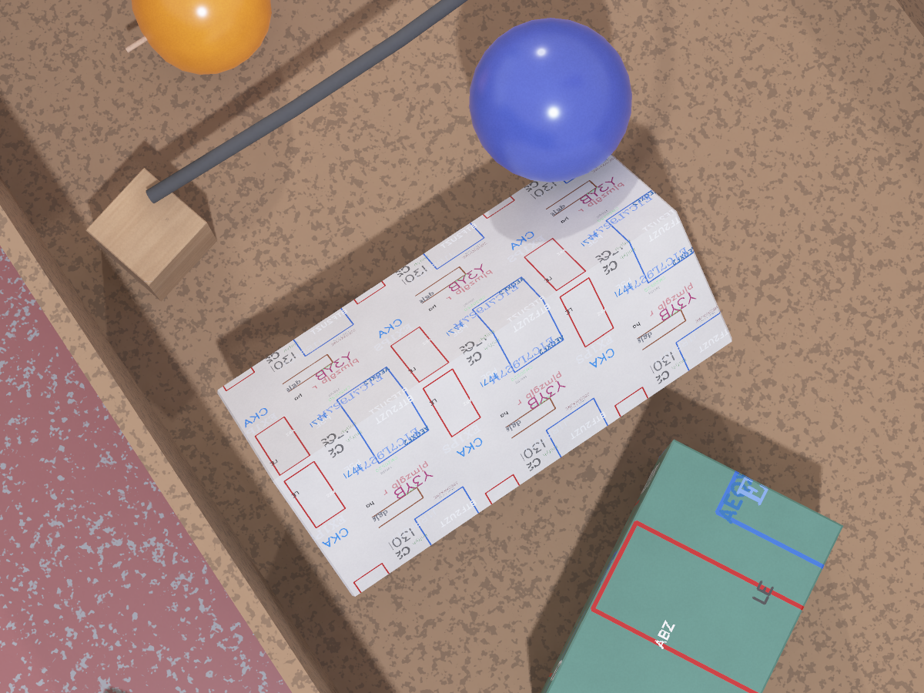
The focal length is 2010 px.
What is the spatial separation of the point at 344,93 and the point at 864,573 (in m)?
0.315

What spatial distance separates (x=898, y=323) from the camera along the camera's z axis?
2.925 feet

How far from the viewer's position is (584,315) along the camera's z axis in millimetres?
802

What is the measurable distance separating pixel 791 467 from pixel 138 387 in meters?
0.290

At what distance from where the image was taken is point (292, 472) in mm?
780

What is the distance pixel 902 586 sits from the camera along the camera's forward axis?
0.872 meters

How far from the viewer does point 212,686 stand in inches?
34.19

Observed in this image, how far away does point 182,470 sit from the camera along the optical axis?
80.6 cm

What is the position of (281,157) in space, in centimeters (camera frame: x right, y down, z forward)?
(-8.1, -8.5, 90.5)

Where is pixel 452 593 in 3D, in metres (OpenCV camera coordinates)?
(-0.004, 0.107, 0.872)

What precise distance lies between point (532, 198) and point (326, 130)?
12.0 cm

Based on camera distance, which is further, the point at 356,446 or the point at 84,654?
the point at 84,654

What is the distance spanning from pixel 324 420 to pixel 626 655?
154 millimetres

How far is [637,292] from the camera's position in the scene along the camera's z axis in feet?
2.650

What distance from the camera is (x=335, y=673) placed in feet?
2.842

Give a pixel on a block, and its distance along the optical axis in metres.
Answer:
(152, 236), 0.861 metres

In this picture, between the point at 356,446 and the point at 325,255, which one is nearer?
the point at 356,446
